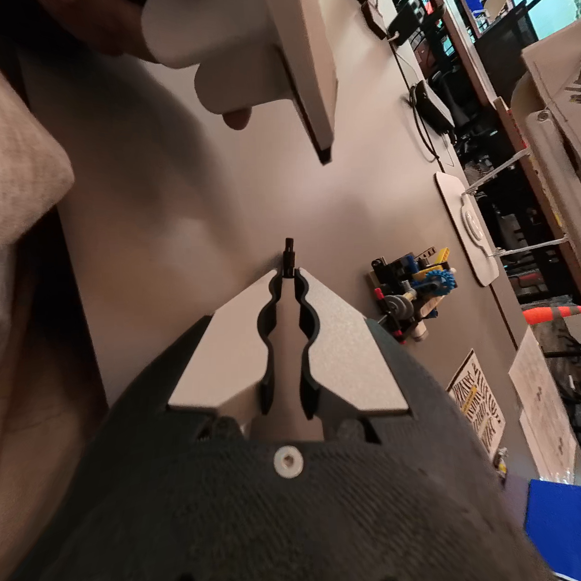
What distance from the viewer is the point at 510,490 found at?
0.284 metres

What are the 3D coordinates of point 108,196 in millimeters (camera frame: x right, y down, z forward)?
(-88, -45, 120)

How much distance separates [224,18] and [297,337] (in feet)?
0.491

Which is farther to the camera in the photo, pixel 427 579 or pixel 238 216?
pixel 238 216

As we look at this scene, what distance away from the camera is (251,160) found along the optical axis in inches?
7.26

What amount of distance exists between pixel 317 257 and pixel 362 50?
428mm

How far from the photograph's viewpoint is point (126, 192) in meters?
0.125

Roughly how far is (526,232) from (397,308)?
1.924m

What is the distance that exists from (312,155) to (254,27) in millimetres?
159

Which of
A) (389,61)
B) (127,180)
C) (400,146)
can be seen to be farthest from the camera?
(389,61)

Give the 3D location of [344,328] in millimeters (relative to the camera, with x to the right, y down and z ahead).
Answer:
(20, 14, 89)

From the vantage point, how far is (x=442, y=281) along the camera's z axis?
0.189 metres

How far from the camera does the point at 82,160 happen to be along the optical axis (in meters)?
0.117

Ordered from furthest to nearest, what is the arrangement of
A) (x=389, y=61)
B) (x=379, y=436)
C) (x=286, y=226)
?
(x=389, y=61), (x=286, y=226), (x=379, y=436)

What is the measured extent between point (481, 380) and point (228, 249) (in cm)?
36.2

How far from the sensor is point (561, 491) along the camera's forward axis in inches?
11.52

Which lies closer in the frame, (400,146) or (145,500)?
(145,500)

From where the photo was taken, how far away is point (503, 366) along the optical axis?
389mm

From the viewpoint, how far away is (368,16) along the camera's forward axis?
17.84 inches

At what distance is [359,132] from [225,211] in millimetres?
248

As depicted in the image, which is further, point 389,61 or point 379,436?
point 389,61

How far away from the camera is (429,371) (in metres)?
0.252

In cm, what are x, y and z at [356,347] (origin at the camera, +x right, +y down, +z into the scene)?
(2.2, 1.9, 8.2)
